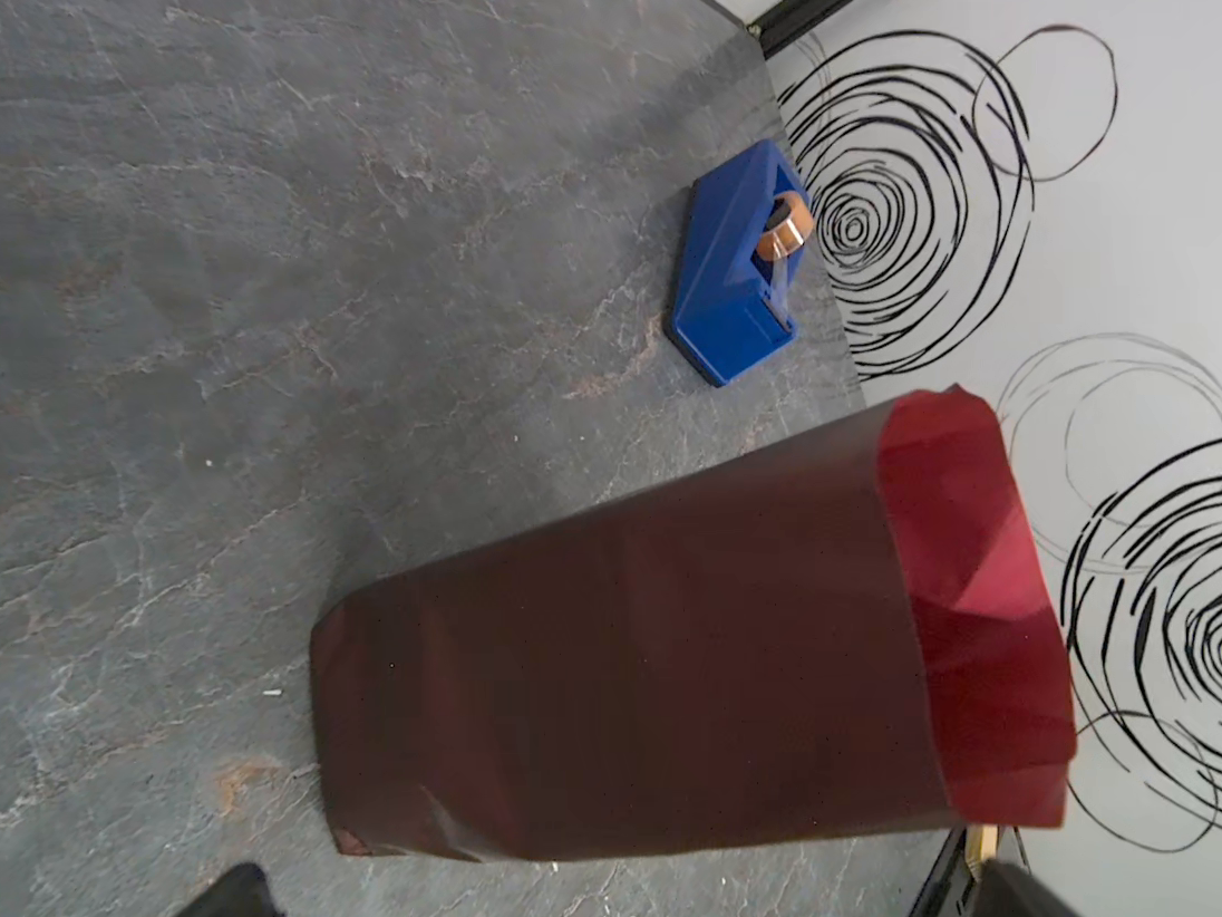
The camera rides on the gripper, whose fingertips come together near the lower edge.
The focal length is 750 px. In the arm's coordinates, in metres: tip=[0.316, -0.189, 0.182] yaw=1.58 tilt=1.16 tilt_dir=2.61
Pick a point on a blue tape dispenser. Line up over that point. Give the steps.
Blue tape dispenser: pixel (734, 264)
Where the gripper would land: (124, 863)
Gap right in the image ≈ 0.245 m
Gap up in the image ≈ 0.310 m
Image right, in the arm's axes = (cos(yaw), sin(yaw)) = (cos(1.58), sin(1.58)) = (-0.009, 1.000)
Image up, in the arm's axes = (-sin(yaw), cos(yaw)) = (-1.000, -0.009)
Move = gap right × image right + gap up × image up = 0.245 × (-0.009, 1.000) + 0.310 × (-1.000, -0.009) = (-0.312, 0.242) m
New position = tip + move = (0.316, -0.189) + (-0.312, 0.242) = (0.004, 0.053) m
Distance to move = √((-0.312)² + 0.242²) = 0.395 m
Lined up to begin with (within 0.02 m)? 0.395 ≥ 0.02, so no
